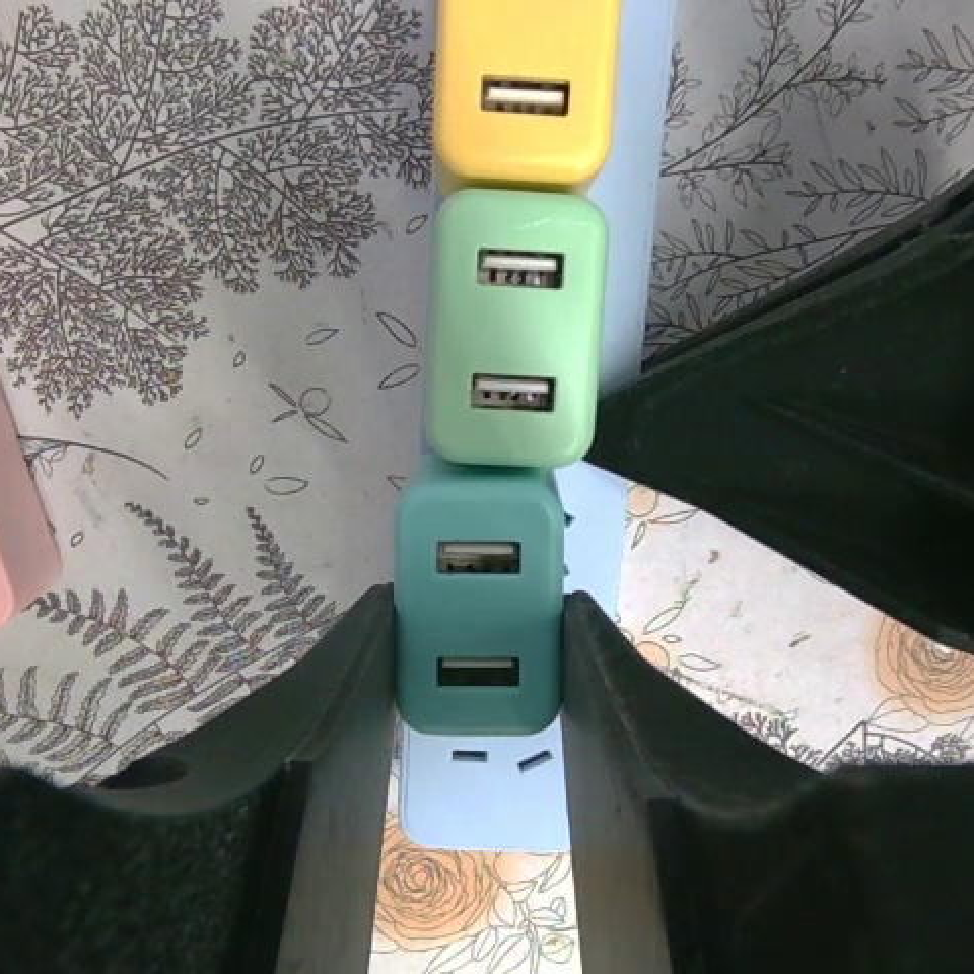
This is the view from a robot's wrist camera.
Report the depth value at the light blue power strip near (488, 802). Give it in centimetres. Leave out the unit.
19.3
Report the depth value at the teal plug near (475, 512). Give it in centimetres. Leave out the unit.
13.1
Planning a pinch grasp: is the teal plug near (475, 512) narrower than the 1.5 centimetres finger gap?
no
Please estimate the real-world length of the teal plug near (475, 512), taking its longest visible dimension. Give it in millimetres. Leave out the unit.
42
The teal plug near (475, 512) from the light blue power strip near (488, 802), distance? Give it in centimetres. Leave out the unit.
9.0
